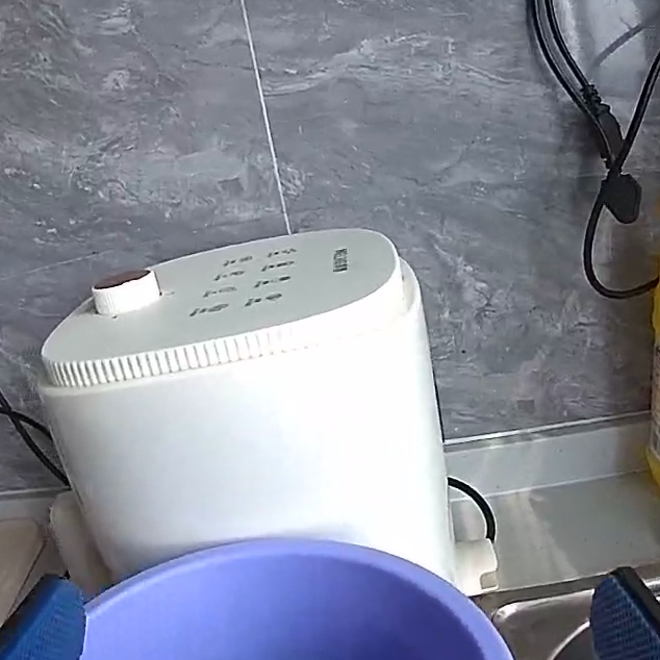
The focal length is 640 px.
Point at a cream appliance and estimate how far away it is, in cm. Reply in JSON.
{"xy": [255, 388], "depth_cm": 25.7}
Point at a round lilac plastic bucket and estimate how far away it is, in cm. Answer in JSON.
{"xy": [220, 648], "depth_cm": 27.6}
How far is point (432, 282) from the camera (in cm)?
47.0
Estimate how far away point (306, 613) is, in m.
0.27
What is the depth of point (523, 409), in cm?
51.1
